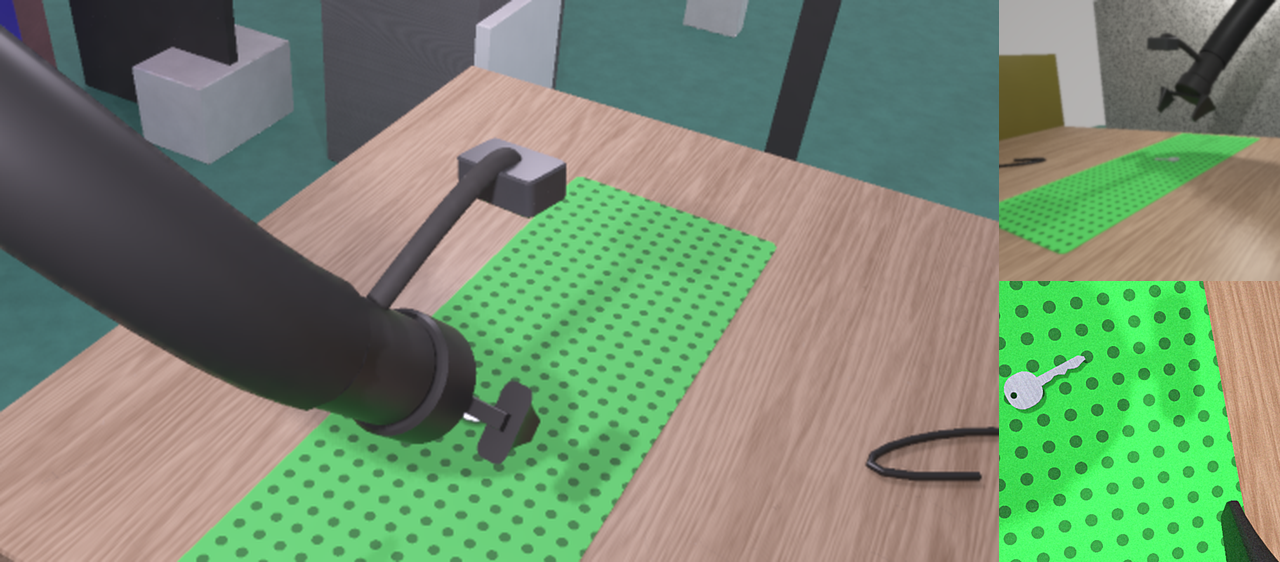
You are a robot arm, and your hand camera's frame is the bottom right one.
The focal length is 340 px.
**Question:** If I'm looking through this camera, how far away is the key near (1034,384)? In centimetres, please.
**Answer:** 19.8 centimetres

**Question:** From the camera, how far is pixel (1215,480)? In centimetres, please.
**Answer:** 22.2 centimetres

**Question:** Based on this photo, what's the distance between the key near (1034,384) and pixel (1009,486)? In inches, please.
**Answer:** 2.5 inches

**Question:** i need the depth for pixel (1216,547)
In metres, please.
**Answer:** 0.223 metres

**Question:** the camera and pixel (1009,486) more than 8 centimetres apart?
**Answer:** Yes

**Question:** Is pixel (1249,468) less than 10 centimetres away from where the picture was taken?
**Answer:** No

